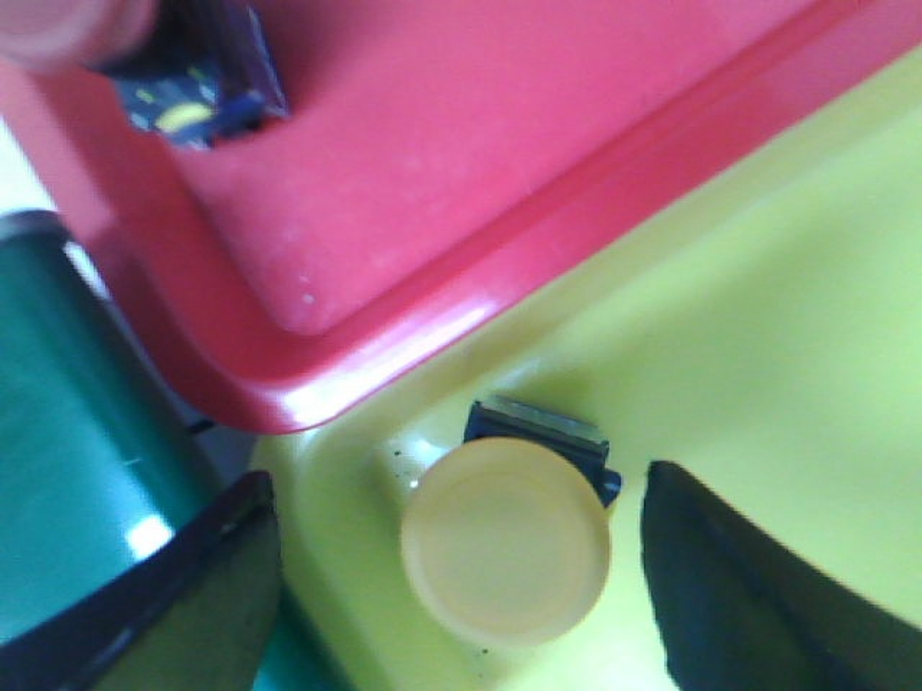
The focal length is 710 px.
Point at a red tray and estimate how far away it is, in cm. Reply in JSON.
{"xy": [471, 144], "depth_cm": 19.9}
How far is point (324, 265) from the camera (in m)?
0.206
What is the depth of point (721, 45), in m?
0.188
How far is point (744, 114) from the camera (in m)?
0.161
